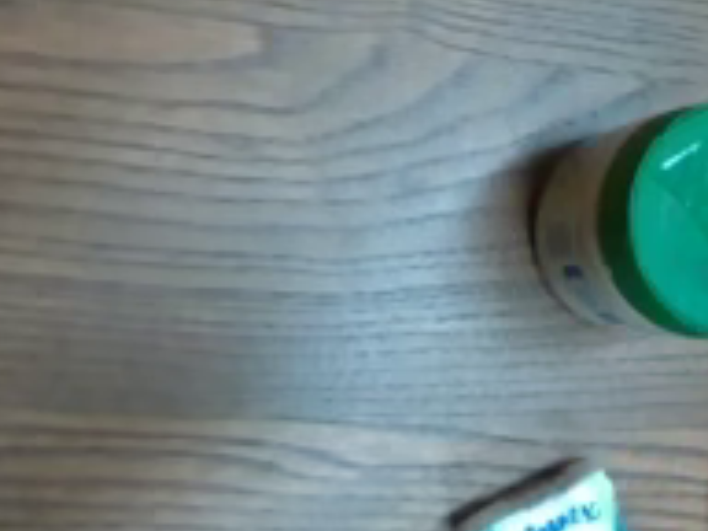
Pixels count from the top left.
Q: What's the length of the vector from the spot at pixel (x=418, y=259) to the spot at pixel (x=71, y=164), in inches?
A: 4.3 inches
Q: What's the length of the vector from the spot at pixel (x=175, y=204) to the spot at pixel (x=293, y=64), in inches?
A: 2.3 inches
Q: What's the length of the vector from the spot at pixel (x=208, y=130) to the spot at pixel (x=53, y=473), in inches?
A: 4.5 inches
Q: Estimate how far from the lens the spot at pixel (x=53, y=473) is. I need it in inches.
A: 14.7 inches
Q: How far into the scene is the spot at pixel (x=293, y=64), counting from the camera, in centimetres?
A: 38.5 centimetres
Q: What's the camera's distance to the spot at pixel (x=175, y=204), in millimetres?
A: 379 millimetres
